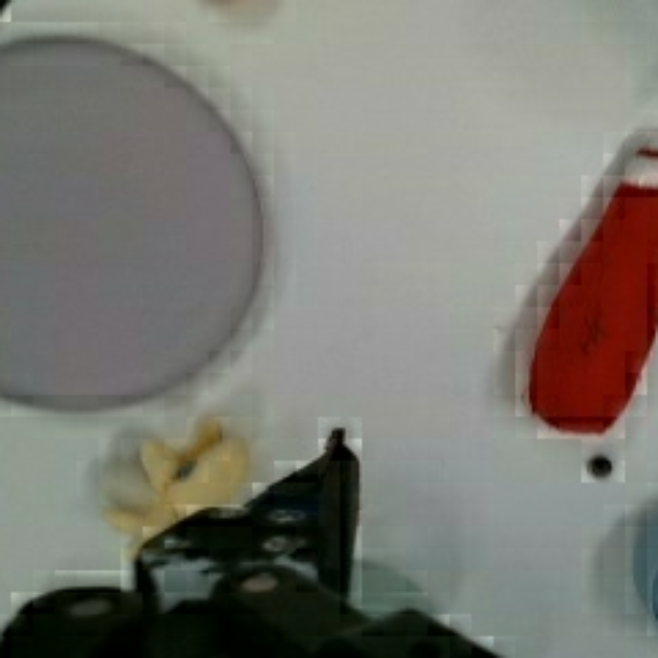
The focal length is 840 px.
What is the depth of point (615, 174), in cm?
53.6
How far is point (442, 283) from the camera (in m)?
0.54
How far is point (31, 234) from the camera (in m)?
0.53
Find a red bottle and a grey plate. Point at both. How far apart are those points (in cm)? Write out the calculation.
Red bottle: pixel (596, 335), depth ≈ 52.0 cm
Grey plate: pixel (72, 223), depth ≈ 52.8 cm
Difference in the image plane ≈ 33.1 cm
Depth difference = 52.8 − 52.0 = 0.8 cm
Distance = √(difference in the image plane² + depth difference²) = √(33.1² + 0.8²) = 33.1 cm
